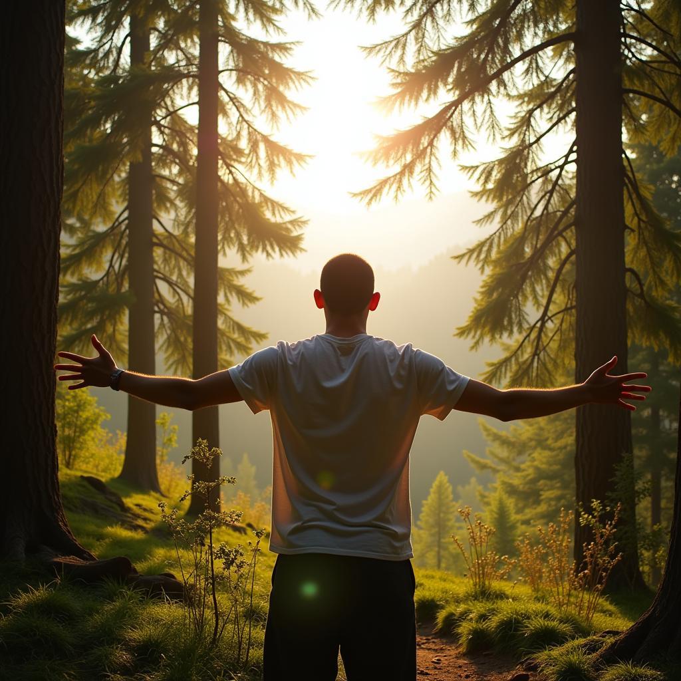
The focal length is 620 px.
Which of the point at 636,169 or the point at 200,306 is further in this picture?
the point at 636,169

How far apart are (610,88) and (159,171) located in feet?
34.5

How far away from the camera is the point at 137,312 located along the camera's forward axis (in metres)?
13.4

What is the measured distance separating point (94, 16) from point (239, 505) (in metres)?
10.8

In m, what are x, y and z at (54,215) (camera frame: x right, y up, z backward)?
(-2.33, 1.02, -5.11)

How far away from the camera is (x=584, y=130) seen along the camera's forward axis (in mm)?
8125

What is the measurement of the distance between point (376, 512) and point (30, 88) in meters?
4.66

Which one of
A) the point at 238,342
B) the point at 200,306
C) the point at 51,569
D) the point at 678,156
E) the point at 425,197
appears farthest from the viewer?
the point at 678,156

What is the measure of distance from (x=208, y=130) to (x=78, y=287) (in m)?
4.34

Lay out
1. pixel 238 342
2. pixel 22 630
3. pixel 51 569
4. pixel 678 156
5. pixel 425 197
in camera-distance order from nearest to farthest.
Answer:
1. pixel 22 630
2. pixel 51 569
3. pixel 425 197
4. pixel 238 342
5. pixel 678 156

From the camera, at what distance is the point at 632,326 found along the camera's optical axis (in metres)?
9.27

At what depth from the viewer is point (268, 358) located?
2.27m

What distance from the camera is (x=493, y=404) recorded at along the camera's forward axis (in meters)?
2.26

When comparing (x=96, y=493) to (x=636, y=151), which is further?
(x=636, y=151)

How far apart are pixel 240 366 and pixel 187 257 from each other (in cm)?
1306

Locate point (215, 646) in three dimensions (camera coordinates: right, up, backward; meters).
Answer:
(-0.77, -1.89, -3.85)

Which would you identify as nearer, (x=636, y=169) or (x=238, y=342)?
(x=238, y=342)

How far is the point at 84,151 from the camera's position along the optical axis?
10.7m

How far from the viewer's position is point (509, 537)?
88.7ft

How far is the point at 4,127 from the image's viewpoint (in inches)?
194

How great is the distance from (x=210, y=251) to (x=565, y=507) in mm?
15026

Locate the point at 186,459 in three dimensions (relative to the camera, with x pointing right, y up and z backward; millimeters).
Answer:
(-1026, -791, -4164)

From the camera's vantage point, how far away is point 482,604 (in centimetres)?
589
